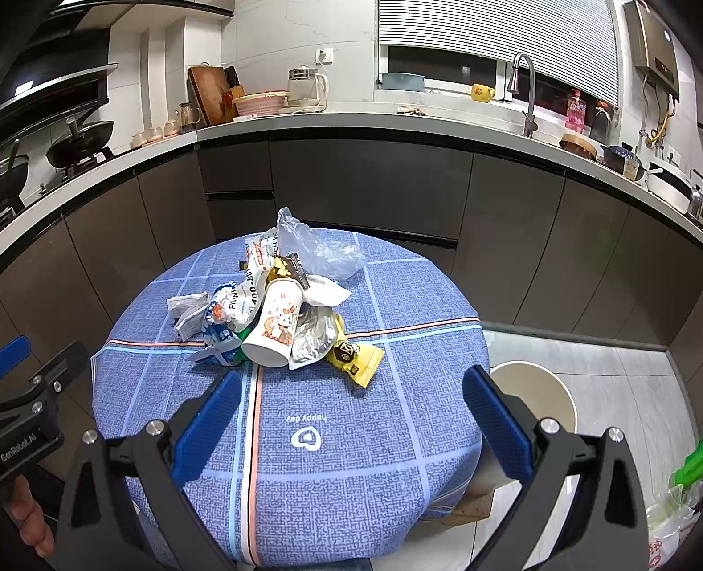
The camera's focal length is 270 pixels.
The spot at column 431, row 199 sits 83 centimetres from the camera.
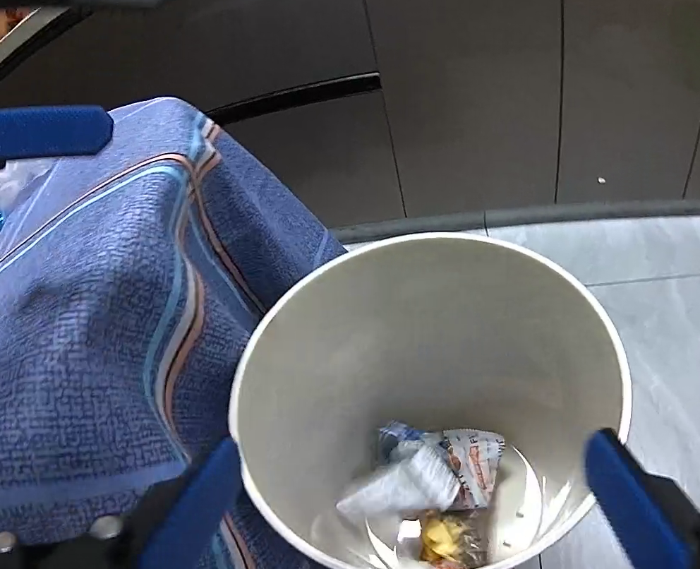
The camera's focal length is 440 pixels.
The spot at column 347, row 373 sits 31 centimetres from the camera.
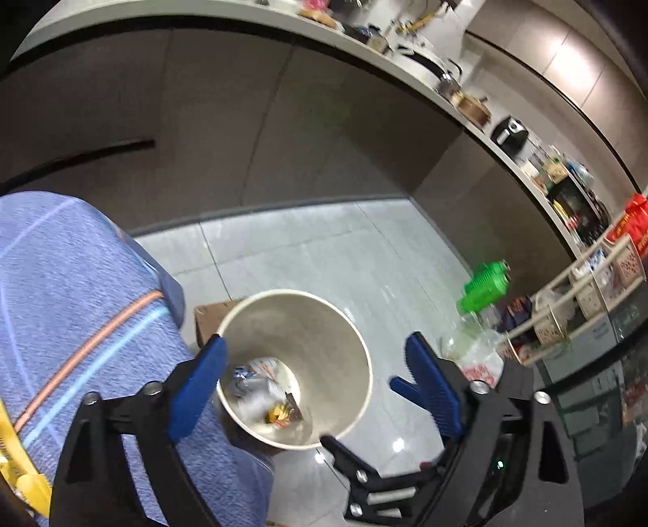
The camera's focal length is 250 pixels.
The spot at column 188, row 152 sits 61 centimetres from the camera.
